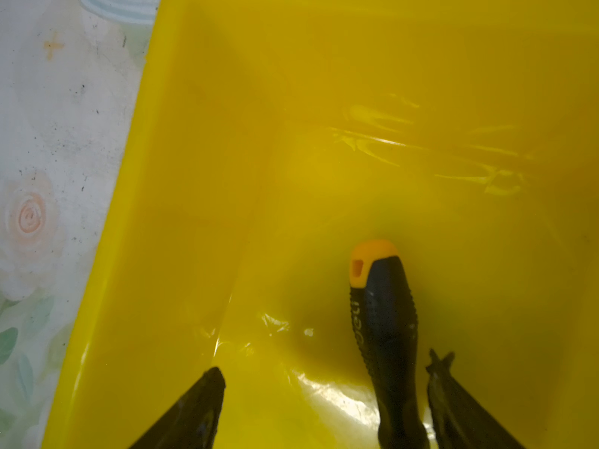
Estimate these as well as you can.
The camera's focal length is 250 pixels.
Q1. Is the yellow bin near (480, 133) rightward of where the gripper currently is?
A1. Yes.

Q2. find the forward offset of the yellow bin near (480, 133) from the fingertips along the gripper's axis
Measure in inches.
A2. 2.0 in along the approach axis.

